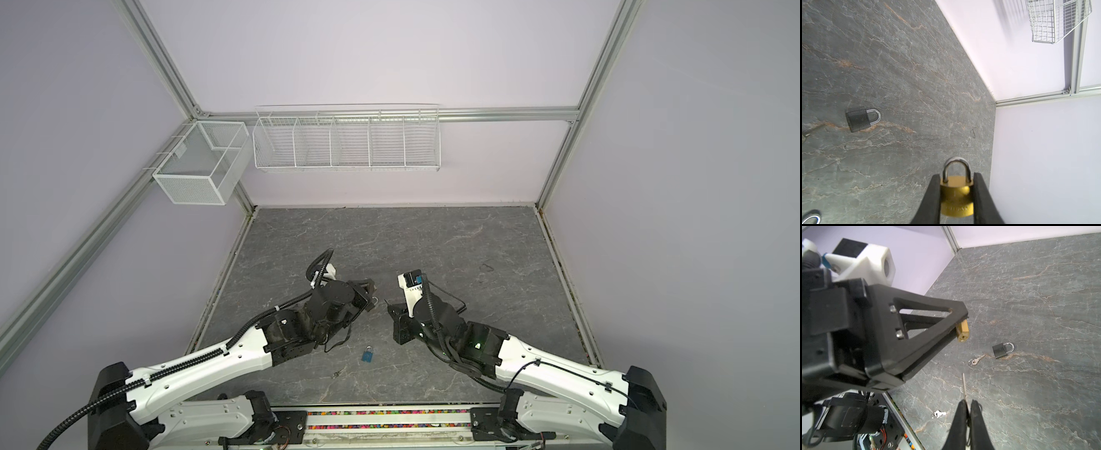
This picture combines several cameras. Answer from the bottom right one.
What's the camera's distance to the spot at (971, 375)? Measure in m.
about 0.335 meters
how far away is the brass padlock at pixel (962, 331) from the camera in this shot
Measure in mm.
about 124 millimeters
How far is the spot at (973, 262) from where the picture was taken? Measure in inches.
about 23.0 inches
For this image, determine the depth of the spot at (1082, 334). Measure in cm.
about 24.3 centimeters
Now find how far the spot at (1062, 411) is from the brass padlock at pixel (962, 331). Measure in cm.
about 24.0 centimeters
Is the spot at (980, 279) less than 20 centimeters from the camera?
nope
